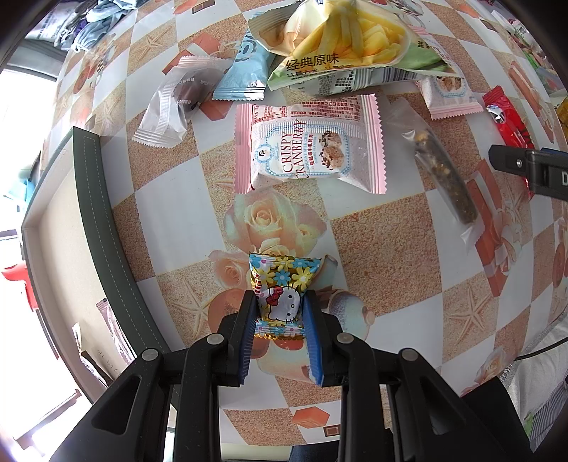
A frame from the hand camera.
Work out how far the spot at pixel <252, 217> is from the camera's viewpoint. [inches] Approx. 4.8 in
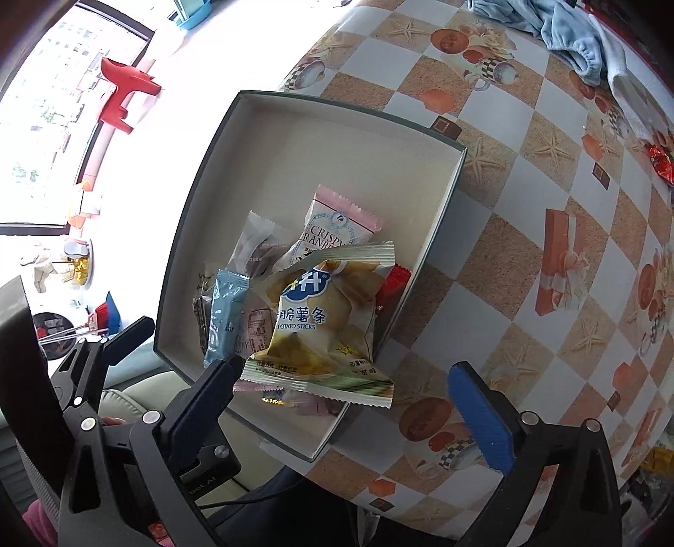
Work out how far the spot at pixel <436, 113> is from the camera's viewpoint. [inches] Approx. 6.4 in
